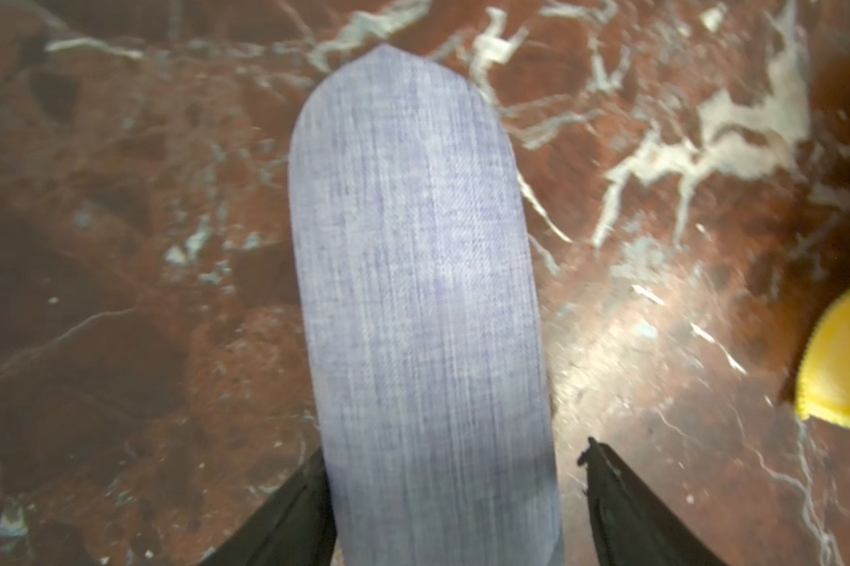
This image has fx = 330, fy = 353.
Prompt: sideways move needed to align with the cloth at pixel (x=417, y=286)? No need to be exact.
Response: 1 centimetre to the left or so.

